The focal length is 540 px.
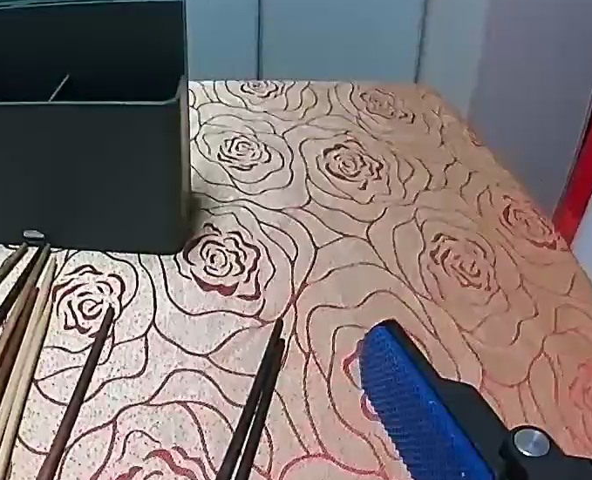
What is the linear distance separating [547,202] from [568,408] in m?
0.974

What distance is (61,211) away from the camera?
33.0 centimetres

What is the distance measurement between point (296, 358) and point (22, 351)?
0.516ft

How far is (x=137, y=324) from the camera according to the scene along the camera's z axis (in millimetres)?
307

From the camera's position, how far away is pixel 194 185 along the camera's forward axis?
42.7cm

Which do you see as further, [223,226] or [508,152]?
[508,152]

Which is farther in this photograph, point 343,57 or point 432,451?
point 343,57

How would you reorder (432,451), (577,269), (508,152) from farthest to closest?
(508,152) > (577,269) > (432,451)

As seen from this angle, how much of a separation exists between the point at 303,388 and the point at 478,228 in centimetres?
21.3

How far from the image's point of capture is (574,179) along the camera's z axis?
0.881 metres

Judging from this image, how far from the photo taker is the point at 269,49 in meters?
1.148

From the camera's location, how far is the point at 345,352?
1.022ft

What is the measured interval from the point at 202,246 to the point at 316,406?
5.78 inches

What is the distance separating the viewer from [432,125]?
55.9 cm

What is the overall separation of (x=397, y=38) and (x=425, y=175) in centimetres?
80.4

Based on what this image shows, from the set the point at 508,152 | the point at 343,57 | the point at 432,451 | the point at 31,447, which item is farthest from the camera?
the point at 343,57

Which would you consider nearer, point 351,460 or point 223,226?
point 351,460

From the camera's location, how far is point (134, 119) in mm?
293

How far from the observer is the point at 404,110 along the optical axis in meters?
0.584

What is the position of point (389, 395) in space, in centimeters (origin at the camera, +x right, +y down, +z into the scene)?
(2.1, 3.2, 10.8)

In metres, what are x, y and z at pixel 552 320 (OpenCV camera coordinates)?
(0.184, 0.058, 0.346)

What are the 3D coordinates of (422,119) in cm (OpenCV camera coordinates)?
(14.2, -12.5, 56.6)

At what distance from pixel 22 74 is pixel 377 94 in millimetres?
411
